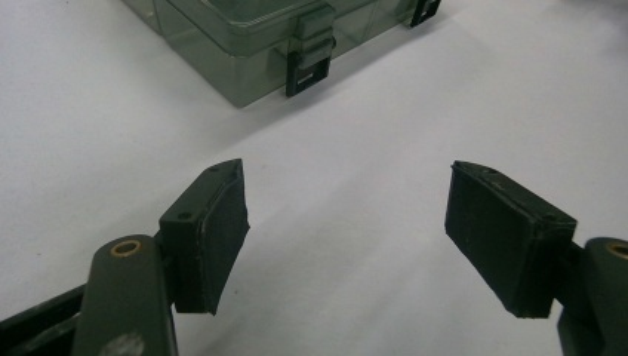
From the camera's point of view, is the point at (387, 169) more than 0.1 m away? yes
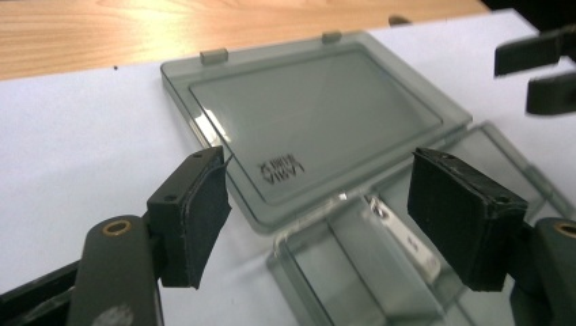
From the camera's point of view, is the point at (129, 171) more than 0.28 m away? no
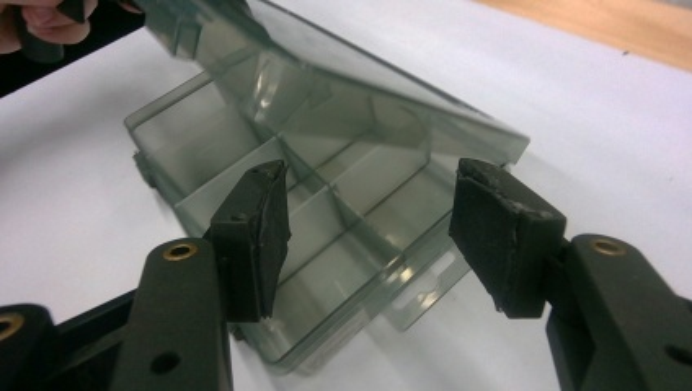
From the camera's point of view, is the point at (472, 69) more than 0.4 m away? no
